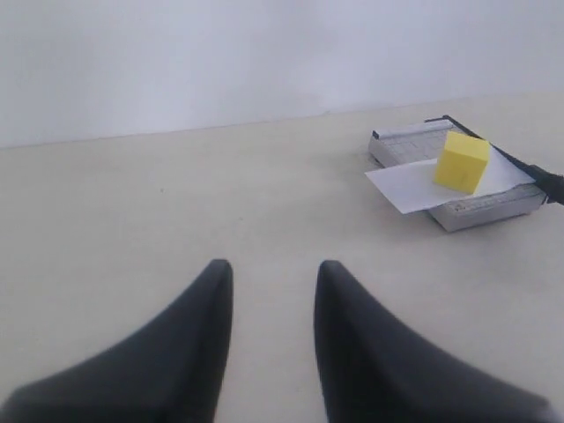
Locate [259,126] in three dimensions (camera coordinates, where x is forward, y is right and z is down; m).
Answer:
(0.828, -0.032, -0.129)

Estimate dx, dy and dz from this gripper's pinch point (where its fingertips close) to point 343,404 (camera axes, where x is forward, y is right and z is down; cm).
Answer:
(-3.5, 1.4, 1.4)

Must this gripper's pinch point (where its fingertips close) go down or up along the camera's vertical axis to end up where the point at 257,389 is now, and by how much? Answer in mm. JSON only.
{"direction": "down", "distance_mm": 169}

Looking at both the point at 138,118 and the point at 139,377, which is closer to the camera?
the point at 139,377

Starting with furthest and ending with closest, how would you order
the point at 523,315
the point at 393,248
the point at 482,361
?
the point at 393,248 → the point at 523,315 → the point at 482,361

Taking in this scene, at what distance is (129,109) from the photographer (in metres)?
0.717

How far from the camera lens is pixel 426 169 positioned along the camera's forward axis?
68.3 cm

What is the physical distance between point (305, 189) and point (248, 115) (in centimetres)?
21.3

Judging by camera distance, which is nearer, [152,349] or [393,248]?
[152,349]

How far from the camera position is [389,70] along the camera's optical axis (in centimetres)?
86.7

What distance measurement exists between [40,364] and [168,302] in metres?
0.138

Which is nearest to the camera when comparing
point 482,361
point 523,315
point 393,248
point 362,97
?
point 482,361

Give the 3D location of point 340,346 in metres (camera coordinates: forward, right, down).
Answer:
(0.088, 0.013, 0.032)

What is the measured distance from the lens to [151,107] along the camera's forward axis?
727mm

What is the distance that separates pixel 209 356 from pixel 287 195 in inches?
23.04

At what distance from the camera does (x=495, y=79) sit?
997 mm

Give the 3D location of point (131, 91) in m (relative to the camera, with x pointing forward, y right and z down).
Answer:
(0.699, -0.236, -0.166)

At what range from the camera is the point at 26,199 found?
2.038 ft

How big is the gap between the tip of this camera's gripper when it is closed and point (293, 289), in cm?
41.5

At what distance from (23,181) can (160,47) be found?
0.964 ft

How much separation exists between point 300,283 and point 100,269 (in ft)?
0.816

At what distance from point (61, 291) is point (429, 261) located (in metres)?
0.467

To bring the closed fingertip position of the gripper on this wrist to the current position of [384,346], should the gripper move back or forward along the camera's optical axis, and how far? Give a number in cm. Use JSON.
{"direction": "back", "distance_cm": 4.9}

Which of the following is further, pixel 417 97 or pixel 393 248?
pixel 417 97

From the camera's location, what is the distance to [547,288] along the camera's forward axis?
1.826 ft

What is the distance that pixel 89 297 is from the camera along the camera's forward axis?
498 mm

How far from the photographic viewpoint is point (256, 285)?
20.72 inches
